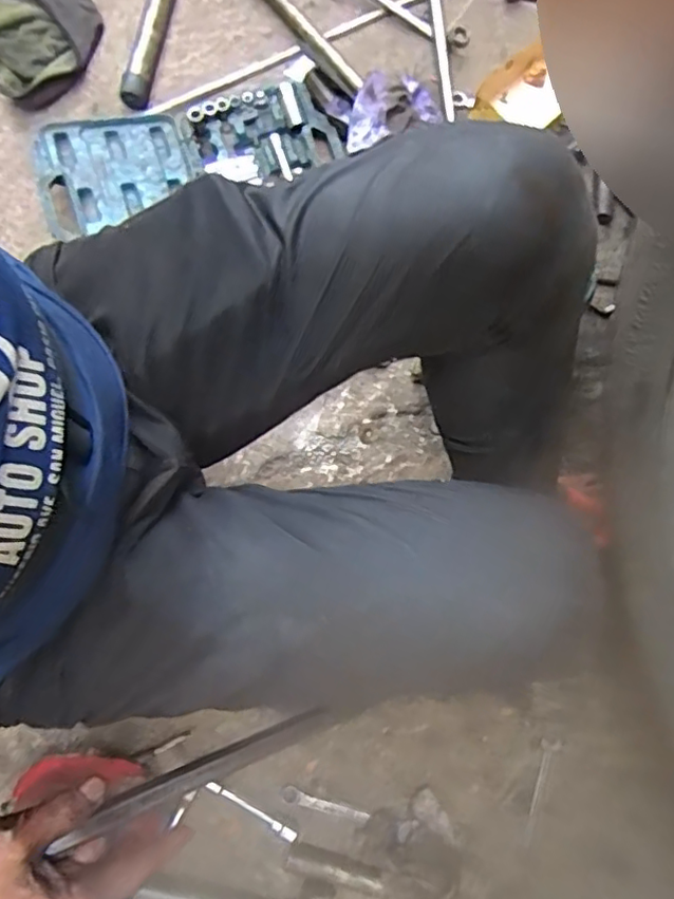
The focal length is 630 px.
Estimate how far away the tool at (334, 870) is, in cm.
73.6
